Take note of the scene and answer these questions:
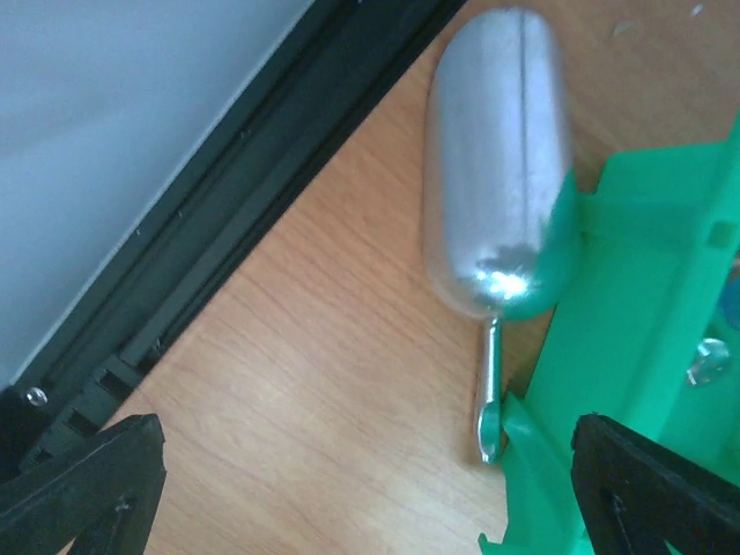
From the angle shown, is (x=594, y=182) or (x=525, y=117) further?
(x=594, y=182)

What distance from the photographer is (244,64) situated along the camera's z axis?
0.597 feet

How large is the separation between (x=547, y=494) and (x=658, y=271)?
0.085 metres

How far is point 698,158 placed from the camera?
135 millimetres

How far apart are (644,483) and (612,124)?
15.6cm

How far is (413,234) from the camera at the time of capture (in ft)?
0.618

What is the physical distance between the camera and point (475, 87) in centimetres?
16.7

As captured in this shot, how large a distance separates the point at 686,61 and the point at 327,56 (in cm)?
14.1

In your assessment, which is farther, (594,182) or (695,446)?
(695,446)

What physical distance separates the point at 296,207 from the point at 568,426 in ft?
0.433

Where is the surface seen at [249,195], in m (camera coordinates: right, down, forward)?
(-0.049, -0.036, 0.192)

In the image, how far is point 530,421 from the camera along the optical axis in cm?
18.3

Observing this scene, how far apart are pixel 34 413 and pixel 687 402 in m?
0.306

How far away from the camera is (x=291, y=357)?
7.80 inches

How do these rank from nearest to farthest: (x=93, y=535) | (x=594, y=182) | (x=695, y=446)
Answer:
(x=93, y=535) < (x=594, y=182) < (x=695, y=446)

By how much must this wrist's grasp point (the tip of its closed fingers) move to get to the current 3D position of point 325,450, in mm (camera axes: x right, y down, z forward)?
(-19, 44, 113)

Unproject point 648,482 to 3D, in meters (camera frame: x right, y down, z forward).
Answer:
(0.043, 0.031, 0.069)

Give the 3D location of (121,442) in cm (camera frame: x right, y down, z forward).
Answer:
(-4.3, 2.9, 7.9)

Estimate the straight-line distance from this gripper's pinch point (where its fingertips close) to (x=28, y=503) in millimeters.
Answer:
58

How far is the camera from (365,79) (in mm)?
179

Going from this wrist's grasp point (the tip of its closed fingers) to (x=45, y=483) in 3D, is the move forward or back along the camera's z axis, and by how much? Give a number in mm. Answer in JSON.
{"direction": "back", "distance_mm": 32}

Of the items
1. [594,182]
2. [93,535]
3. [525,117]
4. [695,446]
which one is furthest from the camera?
[695,446]

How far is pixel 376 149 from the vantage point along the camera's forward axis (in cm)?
18.1

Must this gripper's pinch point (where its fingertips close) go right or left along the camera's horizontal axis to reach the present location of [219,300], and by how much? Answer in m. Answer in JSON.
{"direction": "left", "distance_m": 0.062}

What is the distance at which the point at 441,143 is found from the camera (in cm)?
17.5

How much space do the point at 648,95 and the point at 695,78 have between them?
19mm

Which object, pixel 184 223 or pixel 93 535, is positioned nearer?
pixel 93 535
